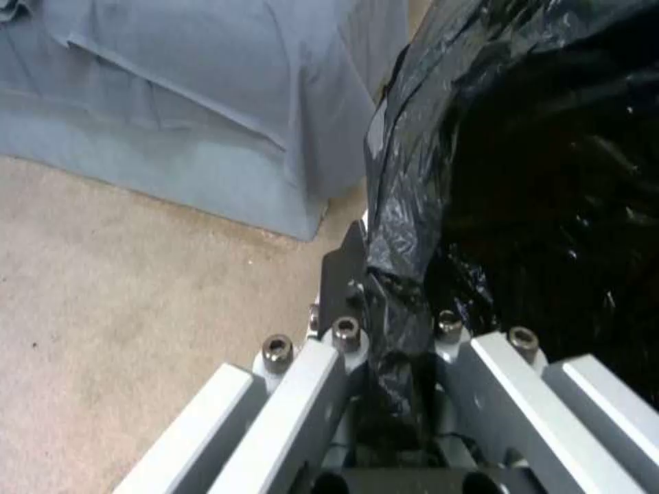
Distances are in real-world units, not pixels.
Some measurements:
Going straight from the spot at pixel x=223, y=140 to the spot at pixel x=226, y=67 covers 11 cm.
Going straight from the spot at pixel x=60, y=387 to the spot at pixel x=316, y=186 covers 46 cm.
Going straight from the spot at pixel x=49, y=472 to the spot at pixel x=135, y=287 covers 23 cm.
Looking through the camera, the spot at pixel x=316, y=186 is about 47 cm away.
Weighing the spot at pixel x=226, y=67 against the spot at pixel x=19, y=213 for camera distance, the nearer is the spot at pixel x=226, y=67.
